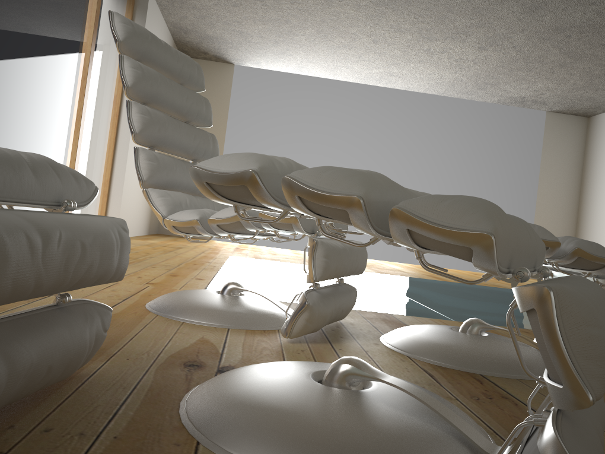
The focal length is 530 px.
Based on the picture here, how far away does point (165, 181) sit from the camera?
175cm

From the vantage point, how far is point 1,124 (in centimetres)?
288

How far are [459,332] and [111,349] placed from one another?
3.31ft

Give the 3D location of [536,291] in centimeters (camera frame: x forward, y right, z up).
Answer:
(54, 24, -7)

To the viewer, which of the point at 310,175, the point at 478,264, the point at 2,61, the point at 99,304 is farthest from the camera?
the point at 2,61

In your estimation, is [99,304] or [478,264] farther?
[99,304]

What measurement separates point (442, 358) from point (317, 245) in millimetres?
463

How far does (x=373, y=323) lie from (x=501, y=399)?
33.0 inches

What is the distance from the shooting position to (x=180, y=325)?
154 centimetres

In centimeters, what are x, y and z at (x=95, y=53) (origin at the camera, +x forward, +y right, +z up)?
(421, -167, 140)

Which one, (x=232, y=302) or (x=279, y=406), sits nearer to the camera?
(x=279, y=406)

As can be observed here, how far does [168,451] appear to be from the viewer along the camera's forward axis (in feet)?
2.39

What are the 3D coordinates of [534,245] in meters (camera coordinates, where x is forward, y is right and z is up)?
(0.88, 0.39, -0.03)

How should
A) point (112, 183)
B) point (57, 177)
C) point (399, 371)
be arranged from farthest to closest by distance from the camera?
1. point (112, 183)
2. point (399, 371)
3. point (57, 177)

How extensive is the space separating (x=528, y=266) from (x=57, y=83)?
3538 mm

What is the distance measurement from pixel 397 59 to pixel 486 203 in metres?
5.95

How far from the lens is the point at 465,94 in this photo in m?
7.27

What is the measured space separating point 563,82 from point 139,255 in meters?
5.39

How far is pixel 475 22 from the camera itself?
490 cm

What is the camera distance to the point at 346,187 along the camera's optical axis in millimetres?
663

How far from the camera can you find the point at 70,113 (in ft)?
12.7

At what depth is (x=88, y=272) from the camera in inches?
32.5

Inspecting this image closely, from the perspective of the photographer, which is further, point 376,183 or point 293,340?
point 293,340
